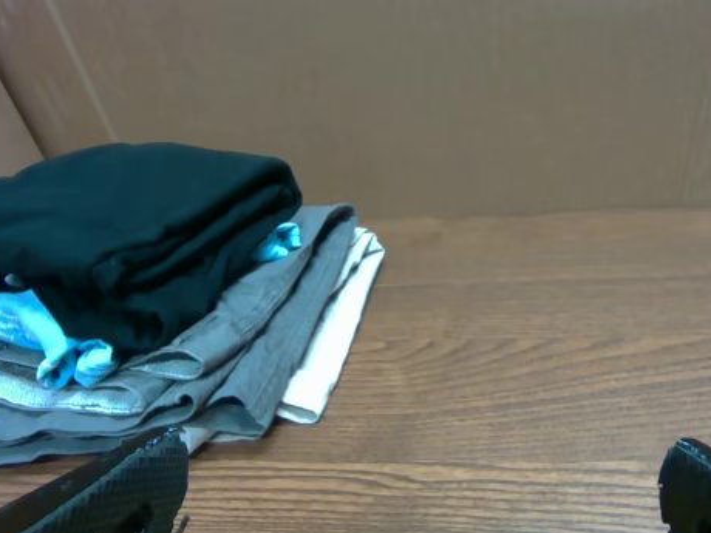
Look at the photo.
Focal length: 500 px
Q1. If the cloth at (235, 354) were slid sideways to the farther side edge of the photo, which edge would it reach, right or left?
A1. right

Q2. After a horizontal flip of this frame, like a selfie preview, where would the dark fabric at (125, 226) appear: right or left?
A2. right

